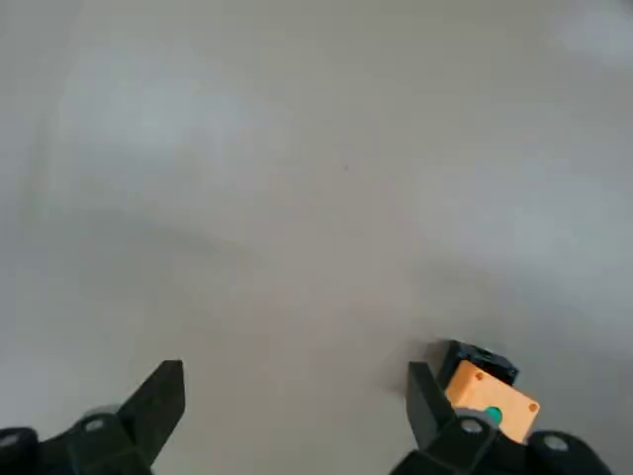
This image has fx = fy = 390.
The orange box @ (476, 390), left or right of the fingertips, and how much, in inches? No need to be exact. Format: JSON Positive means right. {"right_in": 6}
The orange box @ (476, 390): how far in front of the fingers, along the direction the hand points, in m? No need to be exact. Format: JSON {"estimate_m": 0.21}
